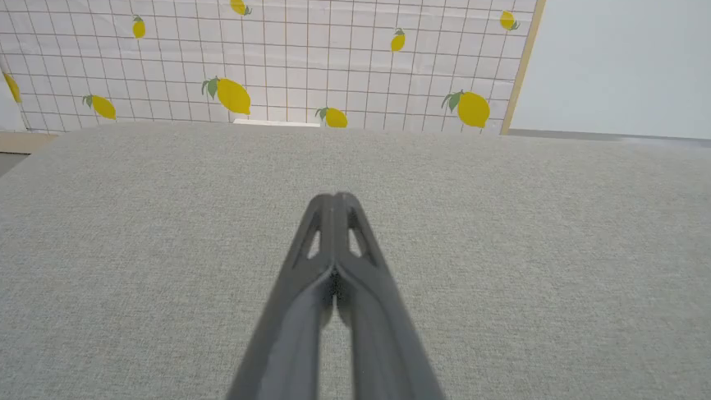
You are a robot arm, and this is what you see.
[request] Could you tell me how far apart the point at (282, 51) and the point at (632, 266) really are?
[reply] Approximately 80.4 centimetres
[request] closest to cam between the point at (632, 266) and the point at (476, 364)?
[reply] The point at (476, 364)
[request] I want the one farther from the camera, the point at (166, 362) or the point at (422, 124).
[reply] The point at (422, 124)
